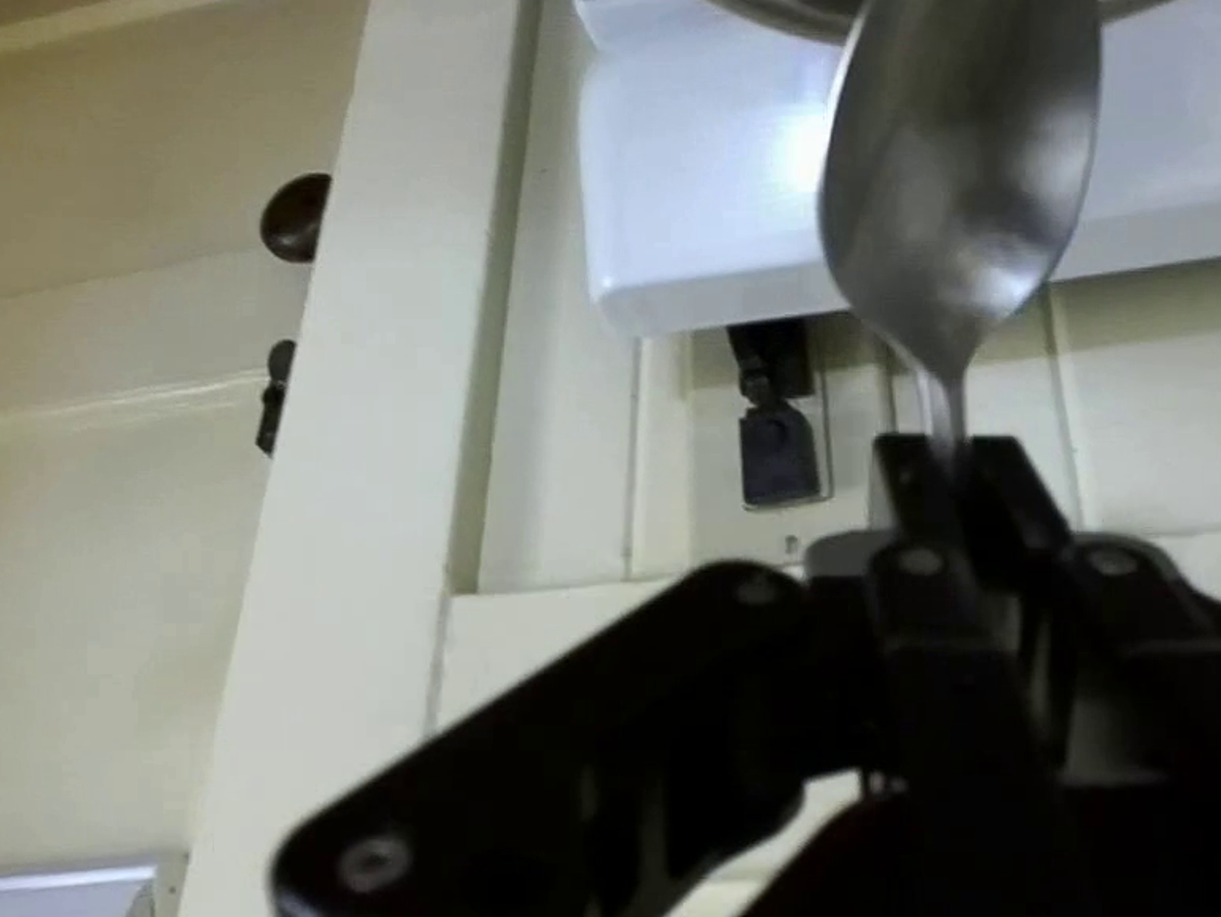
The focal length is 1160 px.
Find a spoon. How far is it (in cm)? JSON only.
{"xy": [971, 59], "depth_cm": 17.2}
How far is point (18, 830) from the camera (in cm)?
57.5
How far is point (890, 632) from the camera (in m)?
0.11
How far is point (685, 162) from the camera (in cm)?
38.8
